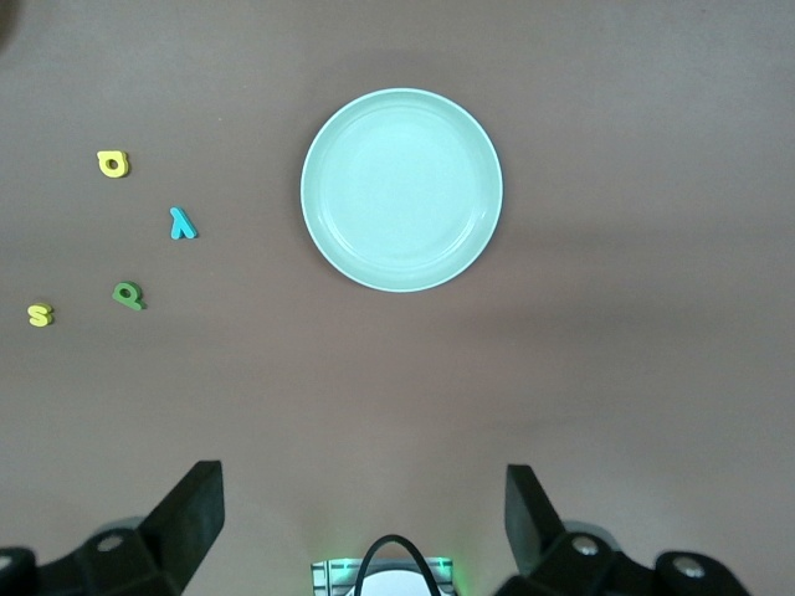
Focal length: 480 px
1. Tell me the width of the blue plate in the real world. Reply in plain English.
The span of the blue plate from edge to edge is 7.7 inches.
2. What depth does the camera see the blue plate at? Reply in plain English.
From the lens, the blue plate is about 19.2 inches away.
